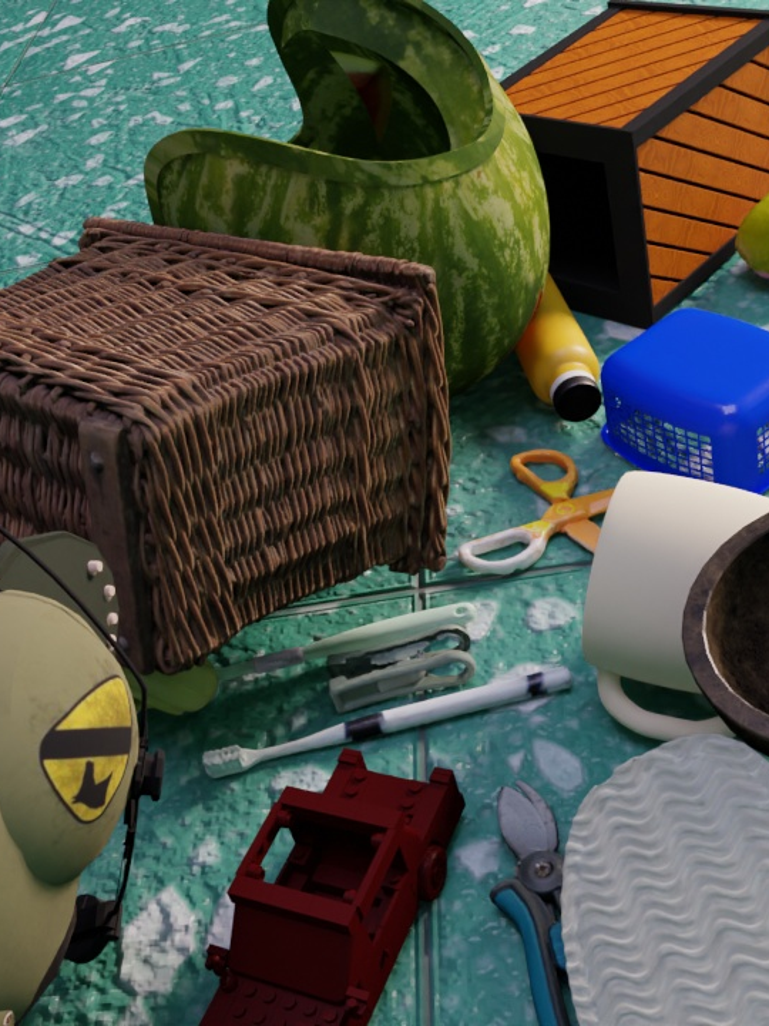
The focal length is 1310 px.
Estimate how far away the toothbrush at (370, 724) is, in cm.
64.1
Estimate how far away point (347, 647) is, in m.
0.682
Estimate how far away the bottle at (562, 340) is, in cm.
83.2
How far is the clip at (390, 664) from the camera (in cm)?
66.2
